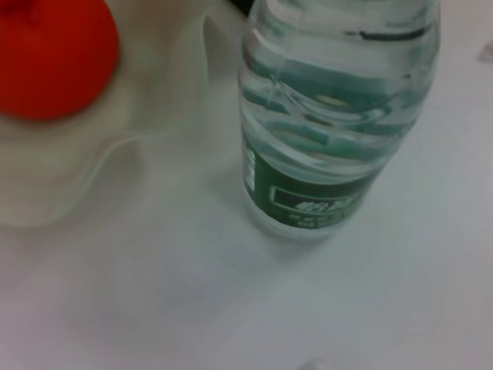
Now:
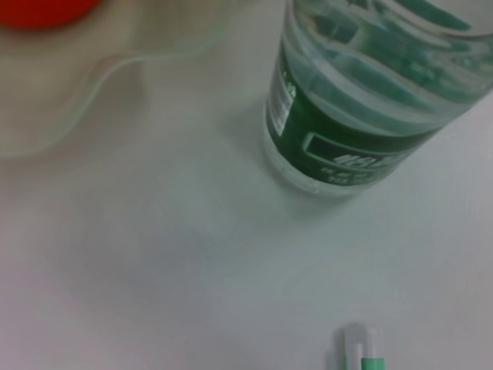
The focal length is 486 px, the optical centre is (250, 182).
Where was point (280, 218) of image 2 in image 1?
[265, 263]
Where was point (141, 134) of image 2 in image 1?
[139, 200]
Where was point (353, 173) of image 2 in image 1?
[315, 217]
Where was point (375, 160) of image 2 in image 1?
[328, 205]
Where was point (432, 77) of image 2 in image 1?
[344, 137]
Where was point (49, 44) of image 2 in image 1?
[58, 132]
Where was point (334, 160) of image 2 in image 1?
[297, 207]
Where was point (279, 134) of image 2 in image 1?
[252, 190]
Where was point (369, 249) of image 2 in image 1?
[347, 284]
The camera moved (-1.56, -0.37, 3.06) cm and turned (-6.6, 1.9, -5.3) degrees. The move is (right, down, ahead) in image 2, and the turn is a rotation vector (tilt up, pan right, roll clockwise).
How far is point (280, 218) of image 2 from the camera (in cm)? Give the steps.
Same point in image 1: (265, 263)
Lens distortion: small
With the camera's turn undone = (265, 263) rotated by (6.6, -1.9, 5.3) degrees = (244, 207)
Disparity in x = 244 - 280 = -36 px
Pixels from centre = 244 - 250 = -6 px
Depth = (focal length · move right - pixels from centre · move ahead) / disparity = (486 · (-1.56) - (-6) · 3.06) / (-36) = (-758.16 - (-18.36)) / (-36) = -739.8 / (-36) = 20.5 cm
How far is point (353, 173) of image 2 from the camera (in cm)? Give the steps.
Same point in image 1: (315, 217)
Lens distortion: small
With the camera's turn undone = (315, 217) rotated by (6.6, -1.9, 5.3) degrees = (298, 166)
Disparity in x = 298 - 353 = -55 px
Pixels from centre = 298 - 250 = 48 px
Depth = (focal length · move right - pixels from centre · move ahead) / disparity = (486 · (-1.56) - 48 · 3.06) / (-55) = (-758.16 - 146.88) / (-55) = -905.04 / (-55) = 16.5 cm
